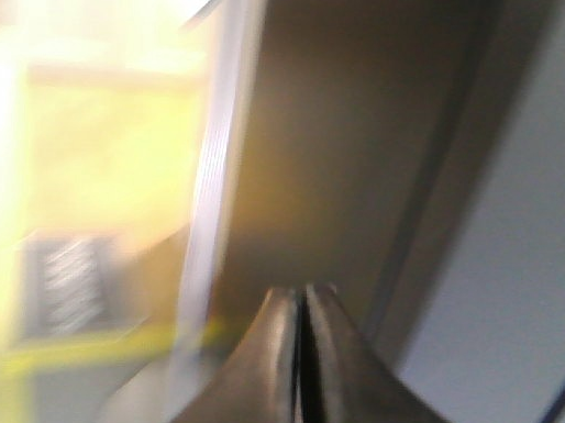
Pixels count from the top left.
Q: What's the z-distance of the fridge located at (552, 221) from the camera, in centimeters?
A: The fridge located at (552, 221) sits about 55.8 cm away.
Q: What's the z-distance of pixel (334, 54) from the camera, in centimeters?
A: Pixel (334, 54) sits about 71.4 cm away.
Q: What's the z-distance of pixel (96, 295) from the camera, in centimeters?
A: Pixel (96, 295) sits about 179.2 cm away.
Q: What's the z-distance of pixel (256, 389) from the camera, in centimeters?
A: Pixel (256, 389) sits about 7.4 cm away.
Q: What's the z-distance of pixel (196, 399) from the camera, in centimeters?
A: Pixel (196, 399) sits about 7.4 cm away.
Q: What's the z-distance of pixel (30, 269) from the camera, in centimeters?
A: Pixel (30, 269) sits about 182.8 cm away.
